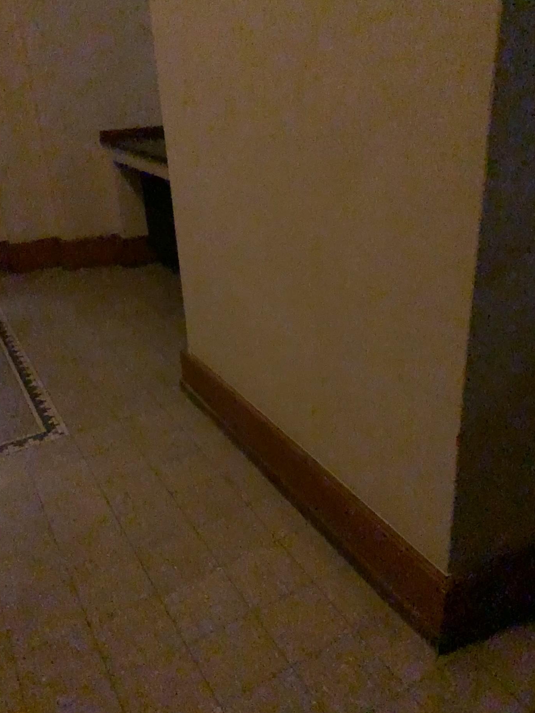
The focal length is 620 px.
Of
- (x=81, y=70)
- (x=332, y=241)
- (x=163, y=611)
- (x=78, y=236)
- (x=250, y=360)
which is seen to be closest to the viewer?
(x=332, y=241)

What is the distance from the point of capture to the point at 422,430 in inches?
58.5

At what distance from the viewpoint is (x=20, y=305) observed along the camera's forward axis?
13.3 feet

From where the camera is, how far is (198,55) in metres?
2.01

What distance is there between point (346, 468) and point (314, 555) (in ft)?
0.97

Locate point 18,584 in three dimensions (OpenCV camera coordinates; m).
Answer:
(-0.74, 0.68, 1.85)

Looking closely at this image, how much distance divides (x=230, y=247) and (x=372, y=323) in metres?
0.80

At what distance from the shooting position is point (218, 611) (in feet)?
5.69

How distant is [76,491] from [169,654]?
0.81m

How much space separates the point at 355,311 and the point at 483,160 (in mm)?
553

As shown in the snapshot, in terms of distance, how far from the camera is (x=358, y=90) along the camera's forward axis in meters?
1.35

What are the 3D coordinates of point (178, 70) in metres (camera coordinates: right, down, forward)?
(-0.31, -1.00, 2.14)

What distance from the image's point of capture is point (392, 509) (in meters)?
1.67

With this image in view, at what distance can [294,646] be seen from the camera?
1.62 meters

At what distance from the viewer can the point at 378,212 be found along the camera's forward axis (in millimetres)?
1406

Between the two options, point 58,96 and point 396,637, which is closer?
point 396,637

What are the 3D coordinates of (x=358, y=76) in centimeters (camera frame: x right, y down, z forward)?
(20, -61, 134)

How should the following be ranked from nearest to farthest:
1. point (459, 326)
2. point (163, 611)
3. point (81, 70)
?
point (459, 326)
point (163, 611)
point (81, 70)

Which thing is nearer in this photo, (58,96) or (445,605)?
(445,605)

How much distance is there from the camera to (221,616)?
5.63ft

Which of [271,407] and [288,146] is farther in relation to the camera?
[271,407]

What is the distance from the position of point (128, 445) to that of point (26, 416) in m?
0.57

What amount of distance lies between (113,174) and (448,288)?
374 centimetres
